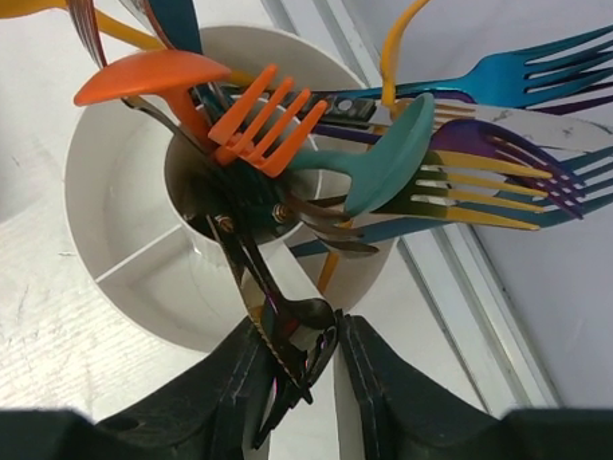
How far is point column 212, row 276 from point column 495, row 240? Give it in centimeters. 20.0 centimeters
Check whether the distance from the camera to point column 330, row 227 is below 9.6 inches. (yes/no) yes
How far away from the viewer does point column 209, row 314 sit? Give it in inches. 11.8 inches
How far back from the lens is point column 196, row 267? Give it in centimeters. 30.4 centimeters
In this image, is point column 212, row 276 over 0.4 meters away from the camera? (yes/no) no
